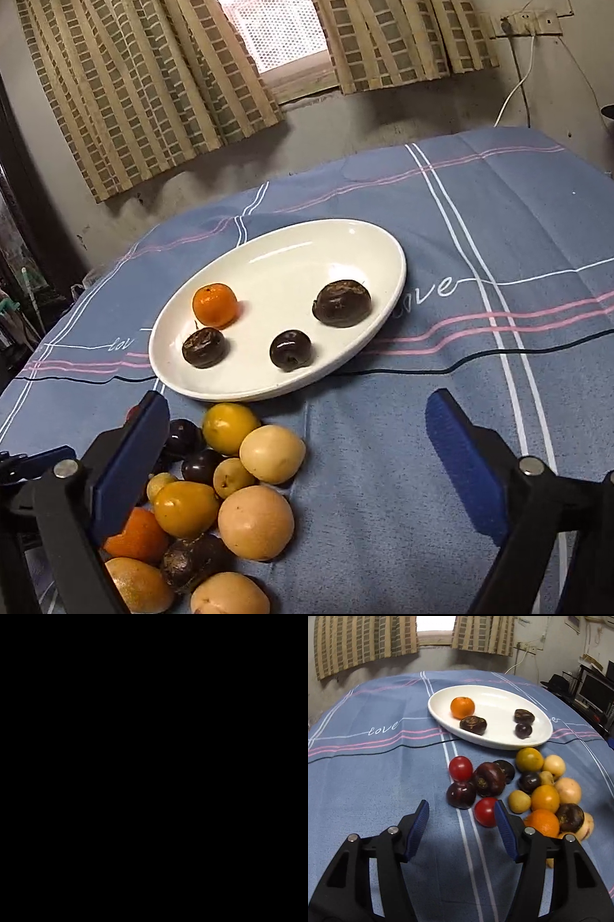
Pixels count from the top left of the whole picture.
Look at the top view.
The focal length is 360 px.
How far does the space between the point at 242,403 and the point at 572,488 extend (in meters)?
0.233

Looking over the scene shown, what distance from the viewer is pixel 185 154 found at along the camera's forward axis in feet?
3.440

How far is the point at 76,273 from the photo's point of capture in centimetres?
150.4

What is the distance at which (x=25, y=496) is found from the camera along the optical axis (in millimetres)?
55

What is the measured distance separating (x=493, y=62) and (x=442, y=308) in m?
0.926

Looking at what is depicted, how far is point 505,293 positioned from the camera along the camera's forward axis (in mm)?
228

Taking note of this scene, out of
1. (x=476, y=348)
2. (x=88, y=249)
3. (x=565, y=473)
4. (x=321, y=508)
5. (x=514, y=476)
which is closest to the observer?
(x=514, y=476)

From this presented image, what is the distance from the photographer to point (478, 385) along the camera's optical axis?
19.3 cm

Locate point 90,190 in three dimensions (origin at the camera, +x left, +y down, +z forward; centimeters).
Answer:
(89.8, -48.0, 121.8)

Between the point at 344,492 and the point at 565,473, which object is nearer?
the point at 565,473

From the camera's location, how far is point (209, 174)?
3.967 ft

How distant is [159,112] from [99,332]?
0.862m

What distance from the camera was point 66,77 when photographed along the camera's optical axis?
927 mm

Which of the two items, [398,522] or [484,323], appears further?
[484,323]

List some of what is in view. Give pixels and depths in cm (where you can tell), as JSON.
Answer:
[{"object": "mandarin", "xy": [215, 303], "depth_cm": 33.9}, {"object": "curtained window", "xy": [270, 8]}, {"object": "white oval plate", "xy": [304, 267], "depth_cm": 38.2}]

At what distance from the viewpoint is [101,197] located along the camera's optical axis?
1.239 m

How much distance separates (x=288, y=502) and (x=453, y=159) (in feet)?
1.586

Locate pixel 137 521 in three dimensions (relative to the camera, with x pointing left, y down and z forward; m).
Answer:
(0.101, 0.131, 0.168)
